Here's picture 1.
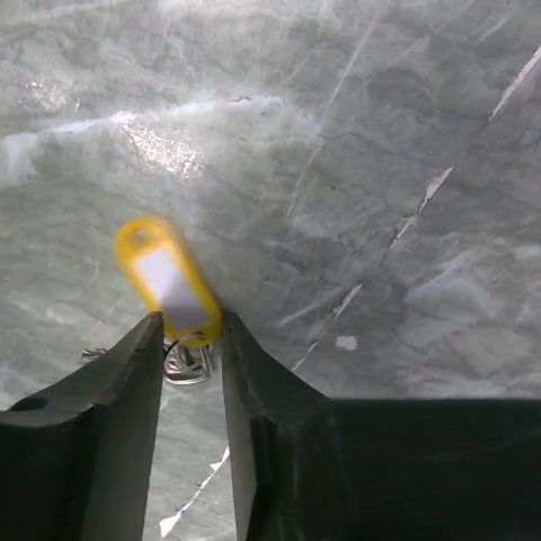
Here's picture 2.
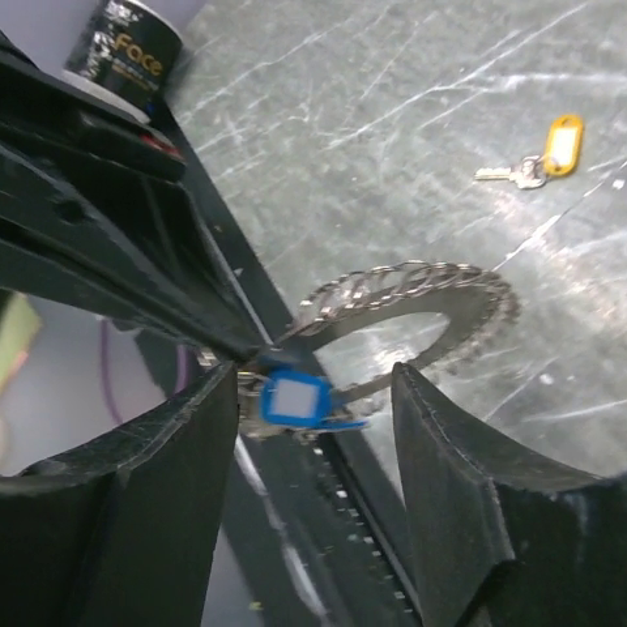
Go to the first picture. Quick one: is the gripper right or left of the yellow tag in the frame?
right

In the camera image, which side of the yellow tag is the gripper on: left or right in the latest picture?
left

